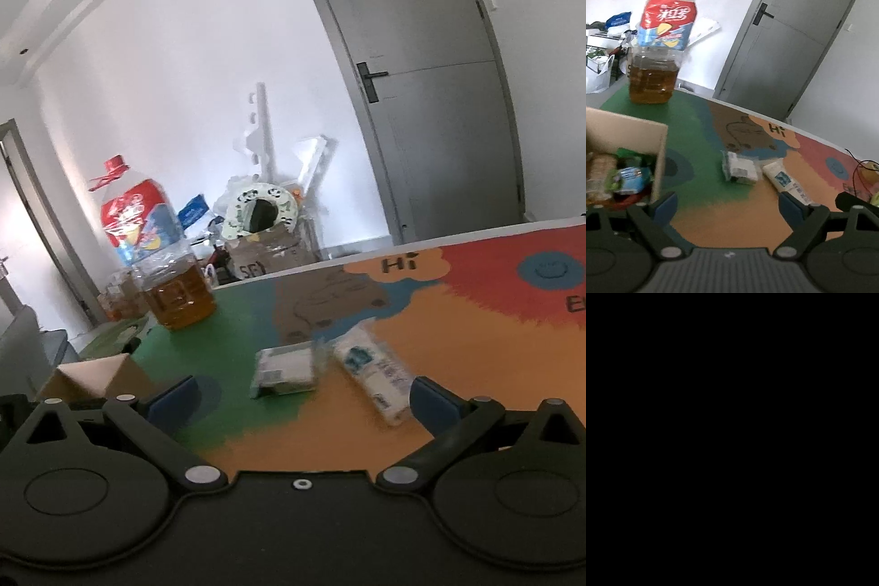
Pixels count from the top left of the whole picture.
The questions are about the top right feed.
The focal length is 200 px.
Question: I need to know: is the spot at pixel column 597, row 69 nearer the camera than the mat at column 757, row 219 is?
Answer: no

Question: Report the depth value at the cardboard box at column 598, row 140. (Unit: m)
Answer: roughly 0.228 m

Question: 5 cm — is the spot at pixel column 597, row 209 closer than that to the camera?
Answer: no

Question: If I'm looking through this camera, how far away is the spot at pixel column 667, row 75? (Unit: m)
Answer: roughly 0.382 m

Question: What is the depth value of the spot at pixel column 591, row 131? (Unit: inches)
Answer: roughly 8.5 in

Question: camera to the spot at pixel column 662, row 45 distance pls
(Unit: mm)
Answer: roughly 325 mm

